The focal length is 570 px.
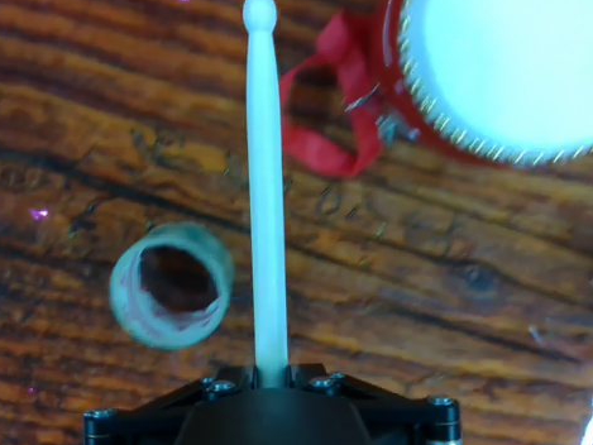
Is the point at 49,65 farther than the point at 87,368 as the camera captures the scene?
No

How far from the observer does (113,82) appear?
0.436 metres

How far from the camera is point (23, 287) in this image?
1.527 feet

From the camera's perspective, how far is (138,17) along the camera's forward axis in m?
0.427

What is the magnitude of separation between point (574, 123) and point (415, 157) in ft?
0.434

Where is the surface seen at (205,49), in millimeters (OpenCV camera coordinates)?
(-69, -131, 433)

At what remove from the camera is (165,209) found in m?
0.456

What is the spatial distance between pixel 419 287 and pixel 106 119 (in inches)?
11.15

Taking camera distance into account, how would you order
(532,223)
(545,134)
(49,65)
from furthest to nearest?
(532,223), (49,65), (545,134)

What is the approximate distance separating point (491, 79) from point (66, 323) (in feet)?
1.224

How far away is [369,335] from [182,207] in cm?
18.8

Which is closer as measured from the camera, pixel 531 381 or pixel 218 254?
pixel 218 254

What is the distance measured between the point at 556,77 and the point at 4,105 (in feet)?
1.272

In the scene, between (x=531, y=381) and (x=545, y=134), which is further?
(x=531, y=381)

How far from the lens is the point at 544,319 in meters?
0.479

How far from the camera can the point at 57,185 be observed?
1.475 ft

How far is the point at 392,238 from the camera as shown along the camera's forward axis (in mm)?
464

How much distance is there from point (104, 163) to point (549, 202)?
353 mm

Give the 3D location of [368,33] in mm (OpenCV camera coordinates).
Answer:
(49, -129, 396)

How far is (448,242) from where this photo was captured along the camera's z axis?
46.5cm

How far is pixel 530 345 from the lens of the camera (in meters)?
0.483

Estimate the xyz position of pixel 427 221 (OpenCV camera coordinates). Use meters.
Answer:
(0.105, 0.000, 0.462)

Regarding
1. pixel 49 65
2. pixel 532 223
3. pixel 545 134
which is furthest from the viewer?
pixel 532 223
